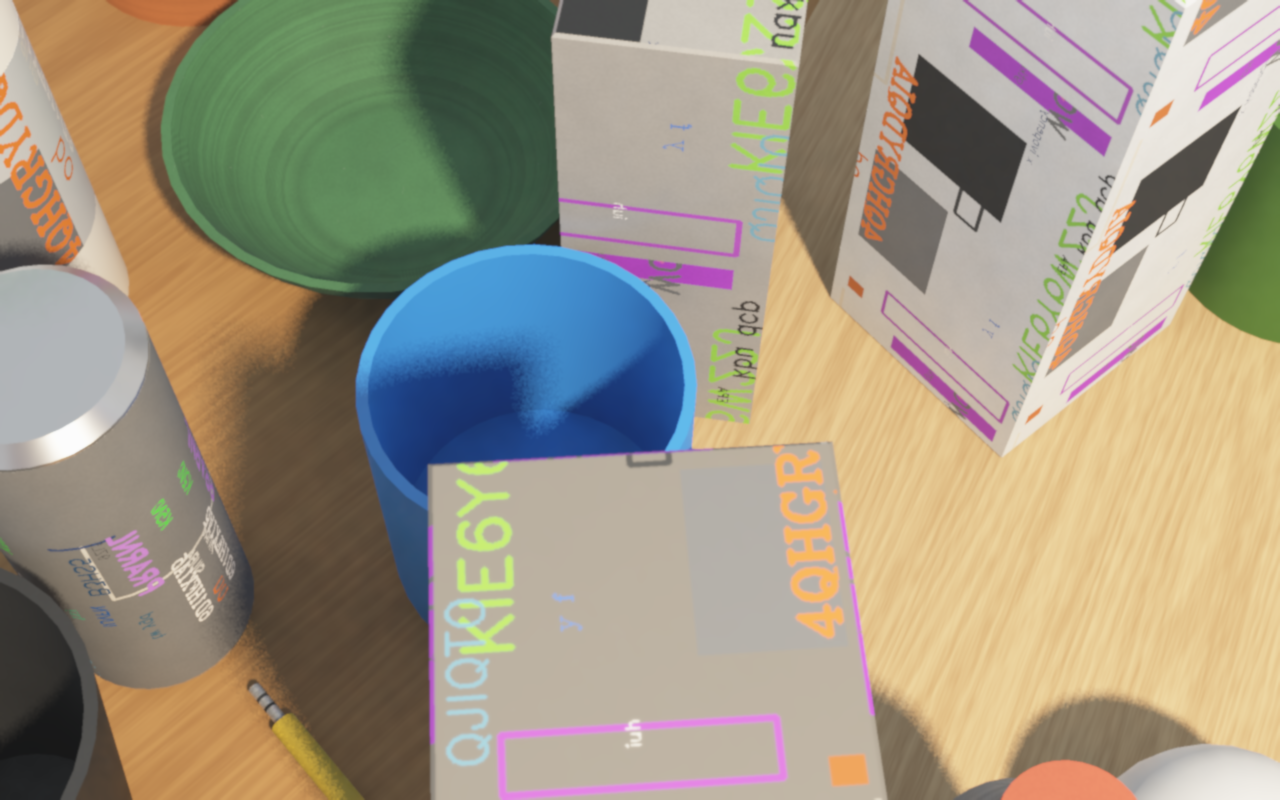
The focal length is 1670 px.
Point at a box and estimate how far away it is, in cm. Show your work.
Location: (681, 162)
Edge pixels: (558, 183), (778, 212)
Size in the image = √((778 − 558)² + (212 − 183)²) = 222 px
True size ≈ 5.6 cm
Depth = focal length × true size ÷ size in the image = 1670 × 5.6 ÷ 222 = 42.1 cm
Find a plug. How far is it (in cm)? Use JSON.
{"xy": [306, 750], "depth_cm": 44.6}
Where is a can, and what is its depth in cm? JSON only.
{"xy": [111, 485], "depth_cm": 36.9}
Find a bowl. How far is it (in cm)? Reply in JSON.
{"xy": [366, 136], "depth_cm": 56.0}
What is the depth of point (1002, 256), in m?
0.442
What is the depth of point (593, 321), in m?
0.457
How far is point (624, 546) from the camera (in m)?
0.268
